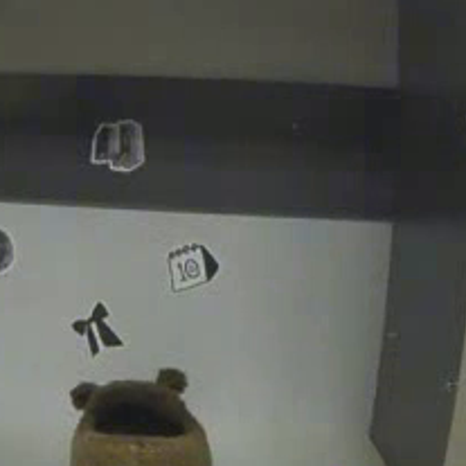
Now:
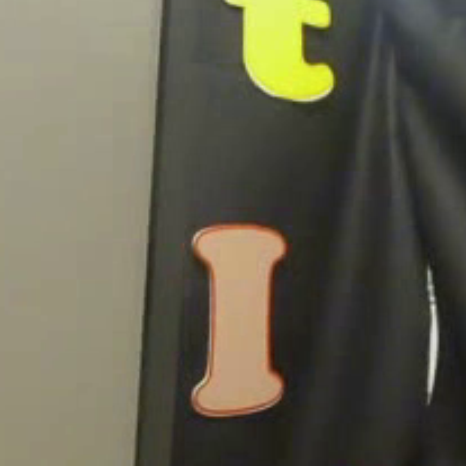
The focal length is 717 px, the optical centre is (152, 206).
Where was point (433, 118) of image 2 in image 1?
out of view
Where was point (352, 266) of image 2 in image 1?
out of view
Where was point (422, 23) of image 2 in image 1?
out of view
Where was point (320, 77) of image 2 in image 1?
out of view
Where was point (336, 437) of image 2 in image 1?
out of view
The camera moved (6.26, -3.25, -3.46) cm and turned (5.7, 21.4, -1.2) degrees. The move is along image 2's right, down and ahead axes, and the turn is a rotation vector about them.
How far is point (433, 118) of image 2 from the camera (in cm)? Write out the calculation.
In image 1: out of view, so can't triangulate
Depth ≈ 110.9 cm
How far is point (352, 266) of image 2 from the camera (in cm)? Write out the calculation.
In image 1: out of view, so can't triangulate
Depth ≈ 110.2 cm
